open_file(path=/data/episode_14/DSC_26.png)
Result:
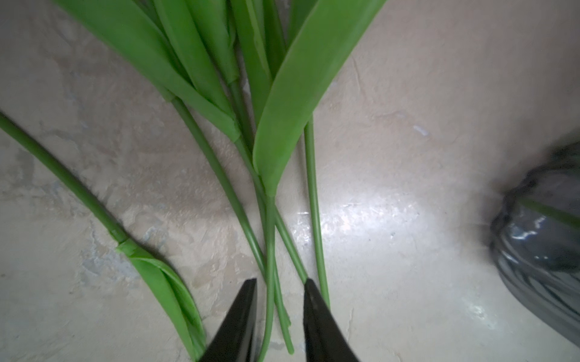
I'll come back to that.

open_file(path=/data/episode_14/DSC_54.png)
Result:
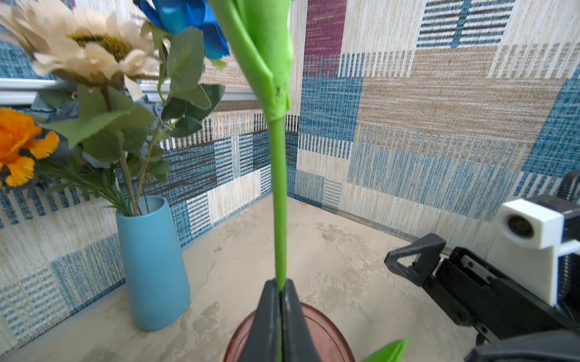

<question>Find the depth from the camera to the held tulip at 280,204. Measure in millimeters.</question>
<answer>74 mm.</answer>
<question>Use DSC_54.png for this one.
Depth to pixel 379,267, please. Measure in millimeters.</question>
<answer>526 mm.</answer>
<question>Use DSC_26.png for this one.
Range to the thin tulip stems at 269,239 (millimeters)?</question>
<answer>121 mm.</answer>
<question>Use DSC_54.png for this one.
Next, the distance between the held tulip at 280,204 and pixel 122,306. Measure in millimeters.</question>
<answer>517 mm.</answer>
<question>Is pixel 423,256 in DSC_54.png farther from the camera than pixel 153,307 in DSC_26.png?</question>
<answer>Yes.</answer>
